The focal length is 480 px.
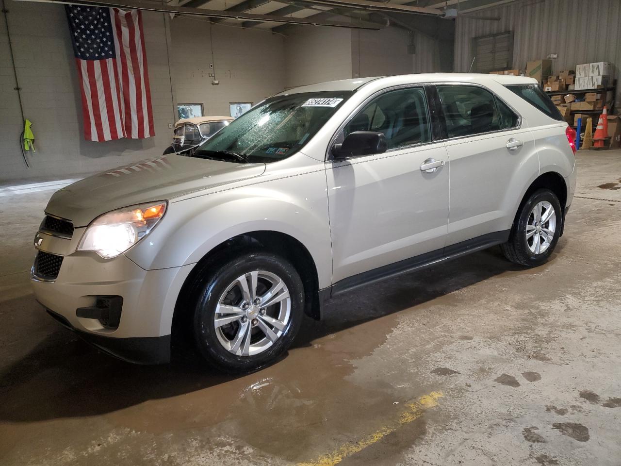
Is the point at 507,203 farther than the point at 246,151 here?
Yes

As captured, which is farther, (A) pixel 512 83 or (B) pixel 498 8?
(B) pixel 498 8

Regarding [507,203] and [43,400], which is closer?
[43,400]

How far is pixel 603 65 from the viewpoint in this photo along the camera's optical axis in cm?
1318

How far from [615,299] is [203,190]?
295 centimetres

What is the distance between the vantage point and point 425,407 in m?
2.26

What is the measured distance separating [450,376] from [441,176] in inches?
51.9

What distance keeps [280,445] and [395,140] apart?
1.95 metres

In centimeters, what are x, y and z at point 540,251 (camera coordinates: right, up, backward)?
(196, -15, -409)

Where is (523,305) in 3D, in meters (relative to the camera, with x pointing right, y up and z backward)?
(1.50, -0.51, -3.39)

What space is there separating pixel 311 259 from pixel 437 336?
0.95 metres

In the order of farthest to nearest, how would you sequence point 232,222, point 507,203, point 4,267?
1. point 4,267
2. point 507,203
3. point 232,222

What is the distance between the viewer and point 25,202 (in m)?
8.99

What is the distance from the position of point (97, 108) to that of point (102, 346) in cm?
1258

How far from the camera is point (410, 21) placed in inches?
680

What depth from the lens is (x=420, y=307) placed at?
3447 mm

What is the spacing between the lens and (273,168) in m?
2.63

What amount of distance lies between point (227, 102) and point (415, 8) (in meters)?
8.20

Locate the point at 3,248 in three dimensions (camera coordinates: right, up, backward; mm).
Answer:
(-3554, -182, -5562)

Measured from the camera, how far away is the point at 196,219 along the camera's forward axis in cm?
234

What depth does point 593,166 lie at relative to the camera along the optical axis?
395 inches

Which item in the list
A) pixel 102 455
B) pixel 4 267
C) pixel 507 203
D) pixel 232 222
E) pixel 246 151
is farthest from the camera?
pixel 4 267

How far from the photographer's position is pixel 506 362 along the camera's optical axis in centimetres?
264
